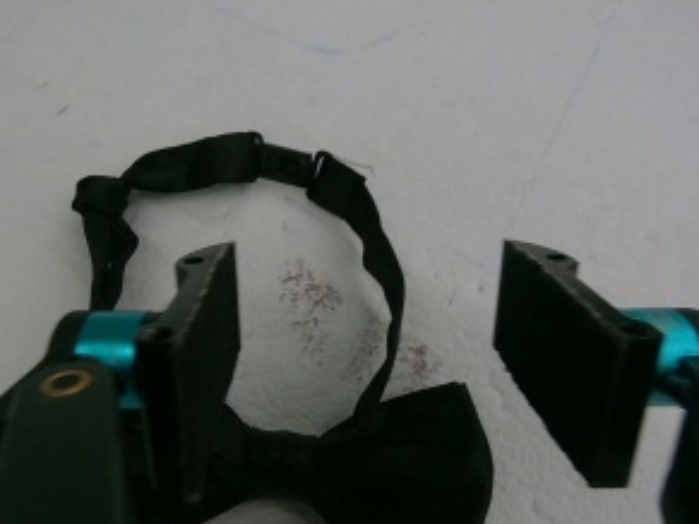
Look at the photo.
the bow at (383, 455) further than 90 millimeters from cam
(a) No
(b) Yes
(b)
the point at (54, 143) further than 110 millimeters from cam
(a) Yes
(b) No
(a)
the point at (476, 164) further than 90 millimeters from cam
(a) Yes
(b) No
(a)
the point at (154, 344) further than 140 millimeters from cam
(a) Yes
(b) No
(b)
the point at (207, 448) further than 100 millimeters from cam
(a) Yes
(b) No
(b)
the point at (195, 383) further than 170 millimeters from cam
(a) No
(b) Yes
(a)
